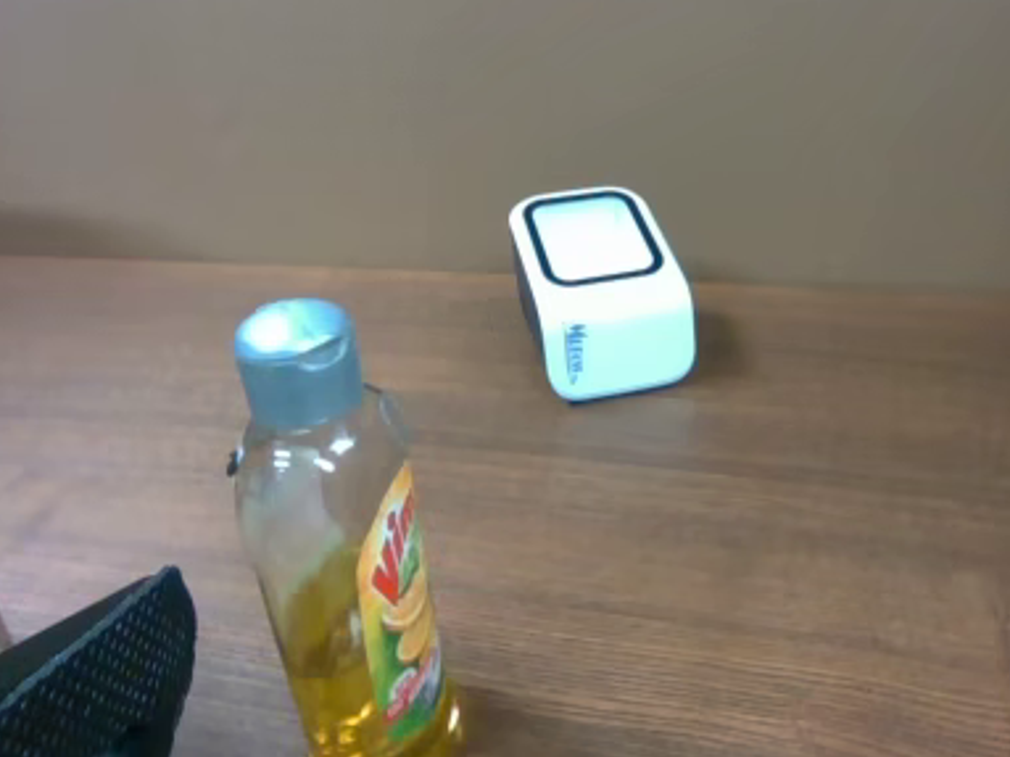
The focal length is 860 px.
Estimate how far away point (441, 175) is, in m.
0.64
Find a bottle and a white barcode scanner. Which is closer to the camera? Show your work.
Bottle: at (325, 481), depth ≈ 22.6 cm
White barcode scanner: at (605, 291), depth ≈ 48.3 cm
Depths: 22.6 < 48.3
Closer to the camera: bottle
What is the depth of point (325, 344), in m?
0.22
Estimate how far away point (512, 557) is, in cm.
37.9
